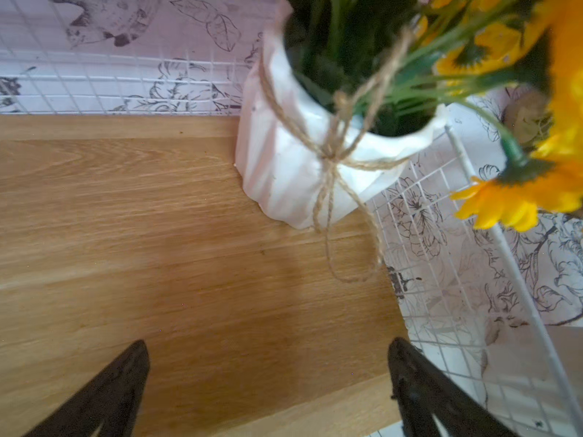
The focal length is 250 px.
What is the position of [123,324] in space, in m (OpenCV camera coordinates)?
(-0.083, 0.048, 0.114)

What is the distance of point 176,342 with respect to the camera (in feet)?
0.39

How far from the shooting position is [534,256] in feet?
0.78

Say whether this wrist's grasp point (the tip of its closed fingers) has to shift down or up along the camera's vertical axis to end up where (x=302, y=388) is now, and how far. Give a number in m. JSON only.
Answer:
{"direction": "down", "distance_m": 0.035}

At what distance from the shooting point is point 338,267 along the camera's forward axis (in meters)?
0.16

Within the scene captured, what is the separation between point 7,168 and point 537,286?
38.4cm

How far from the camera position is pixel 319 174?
0.365ft

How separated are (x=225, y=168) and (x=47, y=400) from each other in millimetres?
136

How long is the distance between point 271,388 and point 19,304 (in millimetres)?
126

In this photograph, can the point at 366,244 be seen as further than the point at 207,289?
Yes

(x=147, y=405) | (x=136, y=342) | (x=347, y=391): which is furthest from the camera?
(x=347, y=391)

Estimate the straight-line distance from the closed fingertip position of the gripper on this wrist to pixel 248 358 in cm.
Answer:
4.0

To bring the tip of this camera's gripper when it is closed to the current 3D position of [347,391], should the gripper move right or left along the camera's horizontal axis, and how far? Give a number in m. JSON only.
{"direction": "right", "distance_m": 0.039}

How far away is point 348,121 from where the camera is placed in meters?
0.09

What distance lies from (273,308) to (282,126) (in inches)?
3.66

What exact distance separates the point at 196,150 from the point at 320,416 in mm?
163

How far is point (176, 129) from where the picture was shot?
162mm

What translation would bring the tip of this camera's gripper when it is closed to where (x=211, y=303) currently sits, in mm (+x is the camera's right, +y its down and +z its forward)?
(-36, -6, 35)

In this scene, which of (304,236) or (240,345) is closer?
(240,345)

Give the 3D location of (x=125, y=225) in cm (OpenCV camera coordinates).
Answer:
(-9.3, 0.4, 13.0)

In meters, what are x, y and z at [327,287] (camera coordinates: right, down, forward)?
(0.022, 0.040, 0.156)

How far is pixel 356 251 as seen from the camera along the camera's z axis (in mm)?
172

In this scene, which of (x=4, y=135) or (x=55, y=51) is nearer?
(x=4, y=135)

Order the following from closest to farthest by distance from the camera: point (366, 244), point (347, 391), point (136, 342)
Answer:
point (136, 342), point (347, 391), point (366, 244)

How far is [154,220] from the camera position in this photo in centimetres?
13.5

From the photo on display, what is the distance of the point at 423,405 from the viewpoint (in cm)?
8.6

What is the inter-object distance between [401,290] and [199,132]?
178 mm
